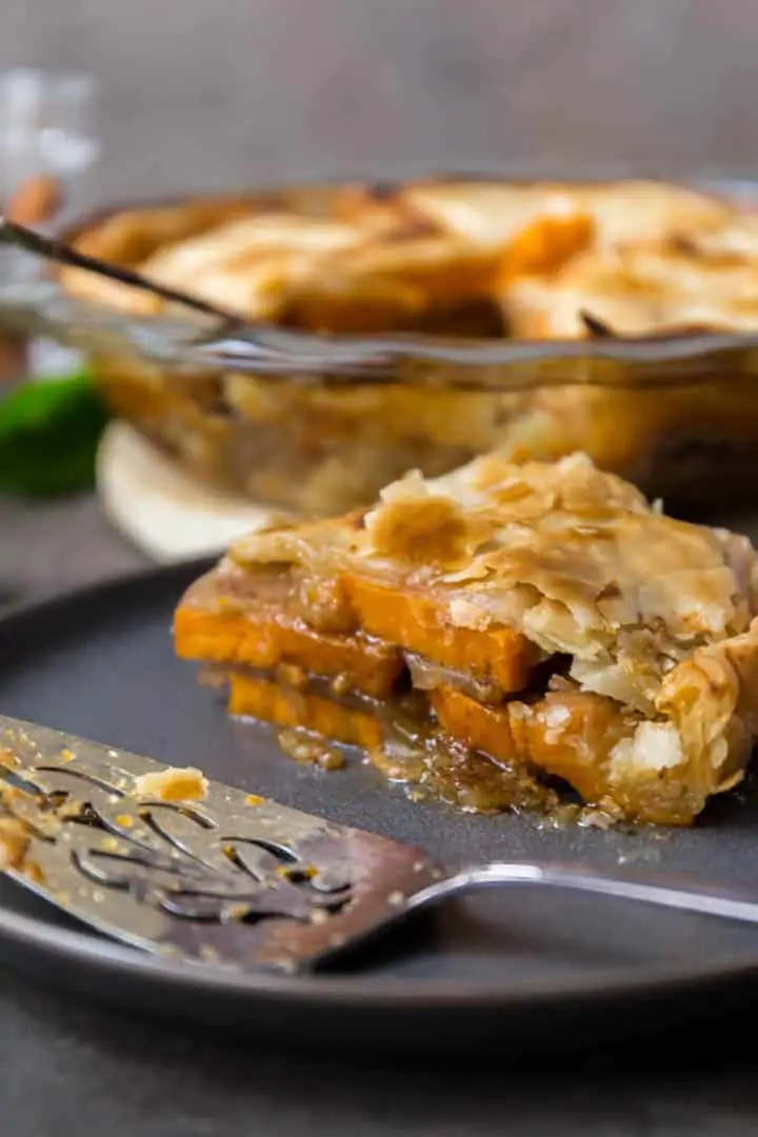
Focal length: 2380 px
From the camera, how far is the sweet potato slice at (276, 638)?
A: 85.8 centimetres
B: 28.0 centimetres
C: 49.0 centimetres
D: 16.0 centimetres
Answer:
C
